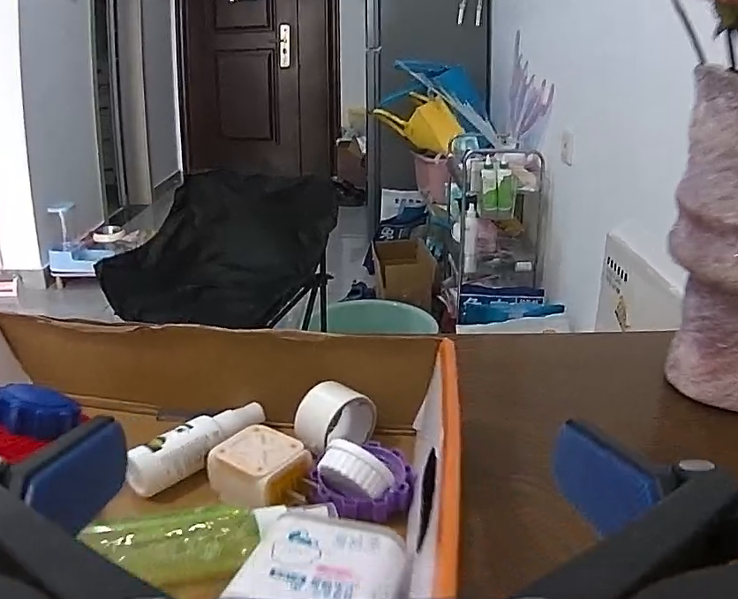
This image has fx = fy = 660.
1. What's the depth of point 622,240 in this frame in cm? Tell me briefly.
133.8 cm, roughly.
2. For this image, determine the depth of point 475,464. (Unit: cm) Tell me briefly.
Estimated at 39.5 cm.
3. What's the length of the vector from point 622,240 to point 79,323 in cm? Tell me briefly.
Just about 118.8 cm.
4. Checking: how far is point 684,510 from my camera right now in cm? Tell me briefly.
Close to 7.7 cm.
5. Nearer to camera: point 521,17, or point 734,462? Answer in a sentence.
I'd say point 734,462.
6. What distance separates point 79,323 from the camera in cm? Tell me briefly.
Close to 42.3 cm.
